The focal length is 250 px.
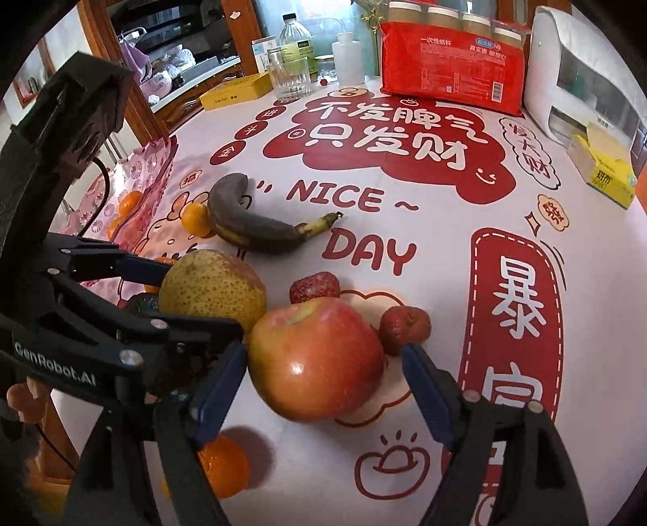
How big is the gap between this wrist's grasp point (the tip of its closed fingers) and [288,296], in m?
0.061

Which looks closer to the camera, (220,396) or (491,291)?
(220,396)

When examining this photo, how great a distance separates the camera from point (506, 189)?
20.2 centimetres

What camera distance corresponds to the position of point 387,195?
8.48 inches

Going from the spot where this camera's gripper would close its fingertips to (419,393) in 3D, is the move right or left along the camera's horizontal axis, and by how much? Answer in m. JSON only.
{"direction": "right", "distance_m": 0.037}

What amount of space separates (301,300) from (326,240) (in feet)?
0.218

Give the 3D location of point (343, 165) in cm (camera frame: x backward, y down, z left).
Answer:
(-24.8, -12.3, -2.1)

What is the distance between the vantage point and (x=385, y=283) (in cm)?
17.2

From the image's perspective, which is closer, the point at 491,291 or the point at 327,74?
the point at 491,291

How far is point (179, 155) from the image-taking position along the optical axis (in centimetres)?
35.6

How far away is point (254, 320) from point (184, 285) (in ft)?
0.142

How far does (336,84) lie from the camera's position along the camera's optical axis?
42.0 cm

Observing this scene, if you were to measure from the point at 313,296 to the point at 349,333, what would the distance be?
0.054m

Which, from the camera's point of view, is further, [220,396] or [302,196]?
[302,196]

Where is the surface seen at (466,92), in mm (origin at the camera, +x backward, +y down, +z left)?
(-292, -331, -253)

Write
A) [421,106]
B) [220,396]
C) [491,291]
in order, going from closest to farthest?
1. [220,396]
2. [491,291]
3. [421,106]

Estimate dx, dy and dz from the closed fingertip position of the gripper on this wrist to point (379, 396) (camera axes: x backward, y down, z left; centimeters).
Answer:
(-0.6, 3.5, -3.2)

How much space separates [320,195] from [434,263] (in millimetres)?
124

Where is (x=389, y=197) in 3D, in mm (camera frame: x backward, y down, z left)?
(-213, -74, -59)

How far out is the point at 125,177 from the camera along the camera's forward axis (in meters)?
0.281

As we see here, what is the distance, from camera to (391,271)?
17.6 centimetres

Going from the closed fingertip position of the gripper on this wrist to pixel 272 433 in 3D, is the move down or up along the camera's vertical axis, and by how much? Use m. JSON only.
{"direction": "down", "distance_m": 0.061}

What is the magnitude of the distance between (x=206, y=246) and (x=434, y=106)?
41.4 centimetres

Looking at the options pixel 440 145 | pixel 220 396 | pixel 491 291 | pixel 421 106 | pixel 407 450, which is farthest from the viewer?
pixel 421 106

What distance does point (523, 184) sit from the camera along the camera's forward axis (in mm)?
204

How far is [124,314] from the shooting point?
0.068 m

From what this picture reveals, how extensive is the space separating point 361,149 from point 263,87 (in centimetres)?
39.2
